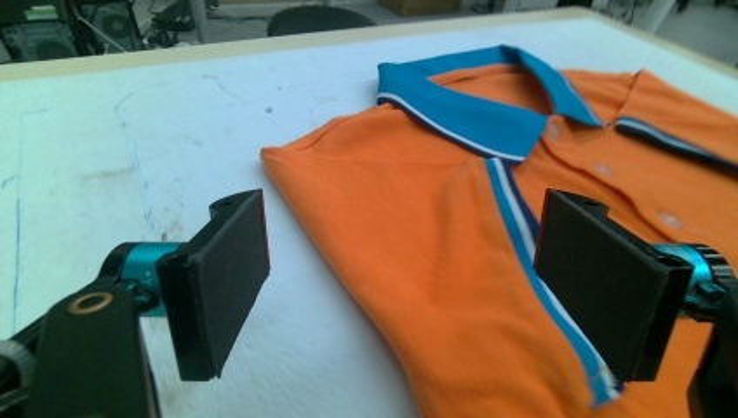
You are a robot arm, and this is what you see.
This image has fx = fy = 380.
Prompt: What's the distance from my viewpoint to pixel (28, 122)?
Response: 0.232 m

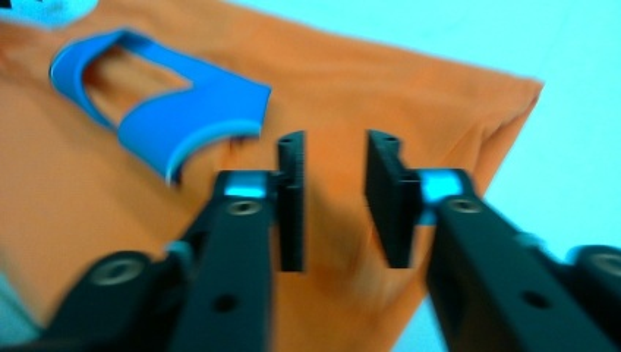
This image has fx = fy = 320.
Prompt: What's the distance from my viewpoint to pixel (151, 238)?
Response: 0.175 m

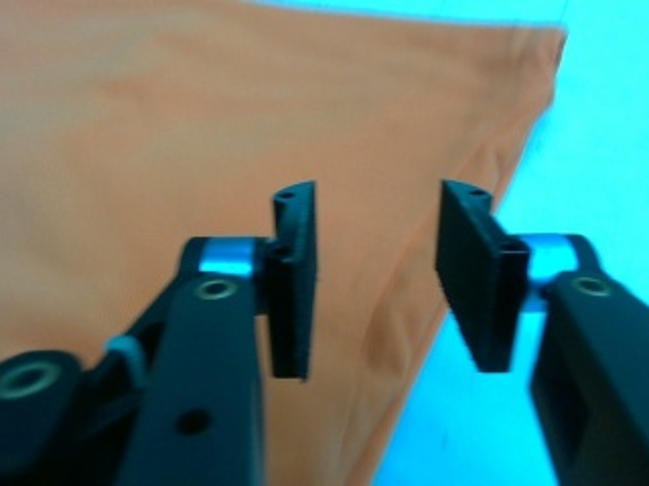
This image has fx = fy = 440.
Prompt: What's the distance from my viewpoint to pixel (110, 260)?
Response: 0.188 m

